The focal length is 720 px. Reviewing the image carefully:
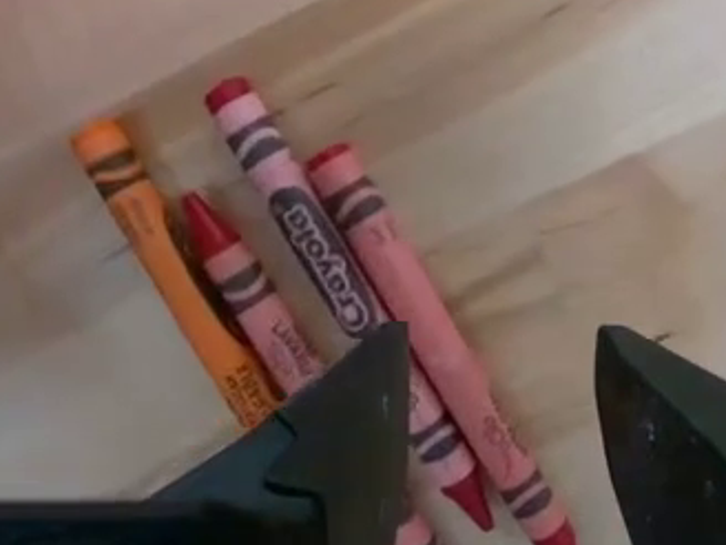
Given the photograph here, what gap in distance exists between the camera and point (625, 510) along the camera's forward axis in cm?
9.2

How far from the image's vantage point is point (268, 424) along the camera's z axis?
0.074 m

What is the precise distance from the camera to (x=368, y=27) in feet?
0.396

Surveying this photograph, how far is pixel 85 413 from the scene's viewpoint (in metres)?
0.149

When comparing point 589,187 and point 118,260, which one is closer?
point 589,187

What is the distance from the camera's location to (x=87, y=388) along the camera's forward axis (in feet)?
0.485

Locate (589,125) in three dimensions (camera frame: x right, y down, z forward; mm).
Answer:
(39, -25, 117)

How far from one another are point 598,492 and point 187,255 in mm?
88

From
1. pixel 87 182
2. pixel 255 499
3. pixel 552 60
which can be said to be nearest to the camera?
pixel 255 499

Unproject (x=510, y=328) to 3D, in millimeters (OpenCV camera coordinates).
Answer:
(27, 10, 128)

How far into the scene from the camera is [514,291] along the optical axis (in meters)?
0.127

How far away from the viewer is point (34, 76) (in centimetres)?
13.4

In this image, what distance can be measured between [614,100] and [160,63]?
0.079 meters

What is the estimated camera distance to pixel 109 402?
0.484ft

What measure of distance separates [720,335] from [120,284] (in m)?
0.111

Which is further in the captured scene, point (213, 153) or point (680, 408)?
point (213, 153)

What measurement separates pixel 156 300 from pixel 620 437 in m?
0.089

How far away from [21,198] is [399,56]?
0.250 feet

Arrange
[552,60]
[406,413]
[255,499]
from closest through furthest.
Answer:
[255,499]
[406,413]
[552,60]

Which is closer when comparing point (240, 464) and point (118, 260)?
point (240, 464)

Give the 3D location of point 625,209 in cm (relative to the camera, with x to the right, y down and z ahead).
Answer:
(4.5, -1.1, 11.9)

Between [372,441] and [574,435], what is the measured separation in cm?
6.9

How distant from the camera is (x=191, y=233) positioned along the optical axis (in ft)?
0.434
